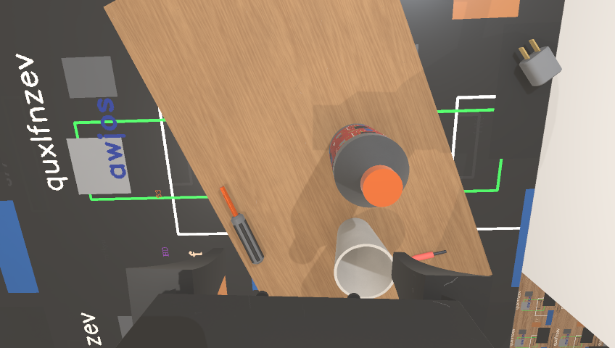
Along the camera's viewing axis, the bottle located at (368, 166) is 24.8 centimeters out.
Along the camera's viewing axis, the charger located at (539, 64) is 33.9 centimeters out.
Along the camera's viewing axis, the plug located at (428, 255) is 41.2 centimeters out.
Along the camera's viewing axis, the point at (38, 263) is 44.0 centimeters out.
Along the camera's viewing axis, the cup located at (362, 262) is 38.7 centimeters out.
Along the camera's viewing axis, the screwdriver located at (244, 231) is 39.9 centimeters out.
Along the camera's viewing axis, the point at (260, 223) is 41.5 centimeters out.
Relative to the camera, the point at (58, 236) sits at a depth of 42.9 centimeters.
